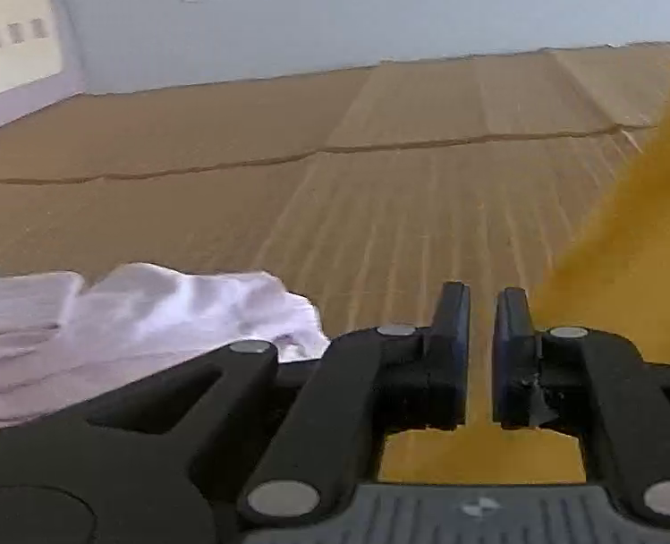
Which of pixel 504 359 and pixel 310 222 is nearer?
pixel 504 359

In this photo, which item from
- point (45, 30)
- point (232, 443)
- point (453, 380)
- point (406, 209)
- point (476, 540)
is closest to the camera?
point (476, 540)

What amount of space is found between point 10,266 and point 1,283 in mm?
325

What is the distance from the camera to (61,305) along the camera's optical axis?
0.41 m

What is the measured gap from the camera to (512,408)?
106mm

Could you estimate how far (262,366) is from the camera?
97mm

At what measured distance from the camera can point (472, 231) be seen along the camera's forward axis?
25.54 inches

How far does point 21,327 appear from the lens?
0.38m

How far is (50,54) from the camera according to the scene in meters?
1.73

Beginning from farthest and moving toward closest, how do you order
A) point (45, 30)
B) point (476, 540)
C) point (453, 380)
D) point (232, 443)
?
point (45, 30) → point (453, 380) → point (232, 443) → point (476, 540)

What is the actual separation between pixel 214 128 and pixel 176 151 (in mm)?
151

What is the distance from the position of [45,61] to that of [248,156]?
41.46 inches

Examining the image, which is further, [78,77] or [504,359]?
[78,77]

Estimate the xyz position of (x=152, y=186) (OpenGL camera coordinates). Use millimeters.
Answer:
(-268, 114, -948)

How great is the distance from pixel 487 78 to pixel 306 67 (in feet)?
2.14

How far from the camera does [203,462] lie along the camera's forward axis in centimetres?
7.6

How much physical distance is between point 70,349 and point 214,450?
1.073ft

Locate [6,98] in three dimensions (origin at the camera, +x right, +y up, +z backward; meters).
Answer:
(-0.867, 0.393, -1.546)

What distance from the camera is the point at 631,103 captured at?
1006 millimetres

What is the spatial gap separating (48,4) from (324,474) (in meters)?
2.02

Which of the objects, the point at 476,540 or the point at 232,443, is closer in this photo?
the point at 476,540

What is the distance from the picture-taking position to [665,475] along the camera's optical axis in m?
0.06

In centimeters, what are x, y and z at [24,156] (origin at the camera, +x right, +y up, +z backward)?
(-64.1, 20.2, -125.0)
